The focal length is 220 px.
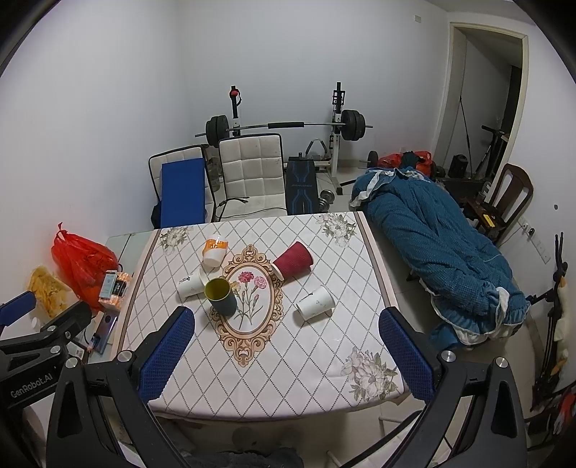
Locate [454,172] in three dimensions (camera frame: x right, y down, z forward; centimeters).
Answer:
(250.6, -106.3, 247.8)

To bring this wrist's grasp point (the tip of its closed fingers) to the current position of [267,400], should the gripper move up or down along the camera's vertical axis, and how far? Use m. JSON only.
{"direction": "down", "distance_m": 0.344}

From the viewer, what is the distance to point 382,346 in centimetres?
52.5

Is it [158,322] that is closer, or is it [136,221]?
[158,322]

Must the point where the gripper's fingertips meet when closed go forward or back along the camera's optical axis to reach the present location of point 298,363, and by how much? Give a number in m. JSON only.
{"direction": "forward", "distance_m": 0.383}

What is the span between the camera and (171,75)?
127.0 cm

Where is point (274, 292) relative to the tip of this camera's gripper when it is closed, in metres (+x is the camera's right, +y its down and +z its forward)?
(-0.034, 0.110, 0.533)

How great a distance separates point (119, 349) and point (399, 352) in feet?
2.56

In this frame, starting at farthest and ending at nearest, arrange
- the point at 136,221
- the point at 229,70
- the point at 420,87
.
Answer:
the point at 420,87 → the point at 229,70 → the point at 136,221

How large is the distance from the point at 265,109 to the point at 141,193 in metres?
1.50

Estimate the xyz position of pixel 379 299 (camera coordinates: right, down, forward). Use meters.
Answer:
(0.286, 0.169, 0.626)

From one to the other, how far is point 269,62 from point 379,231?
1.87 m

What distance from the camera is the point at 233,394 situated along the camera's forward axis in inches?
17.90

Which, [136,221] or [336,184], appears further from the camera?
[336,184]

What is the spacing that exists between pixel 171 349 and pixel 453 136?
3.54 metres

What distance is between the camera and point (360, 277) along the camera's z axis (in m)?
0.69

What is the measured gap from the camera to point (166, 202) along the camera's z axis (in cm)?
125.8

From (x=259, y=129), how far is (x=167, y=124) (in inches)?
37.51

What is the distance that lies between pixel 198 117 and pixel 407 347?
2480 millimetres

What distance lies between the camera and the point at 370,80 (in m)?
1.76

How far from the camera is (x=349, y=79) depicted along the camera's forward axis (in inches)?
69.15

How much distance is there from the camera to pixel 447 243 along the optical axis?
3.880ft

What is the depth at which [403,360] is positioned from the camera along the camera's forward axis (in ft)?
0.26

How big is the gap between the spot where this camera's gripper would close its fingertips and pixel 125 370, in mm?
96

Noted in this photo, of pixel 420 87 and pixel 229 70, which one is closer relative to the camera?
pixel 229 70

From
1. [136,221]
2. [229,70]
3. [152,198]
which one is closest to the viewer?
[136,221]

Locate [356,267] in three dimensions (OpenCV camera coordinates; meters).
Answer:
(0.235, 0.077, 0.712)
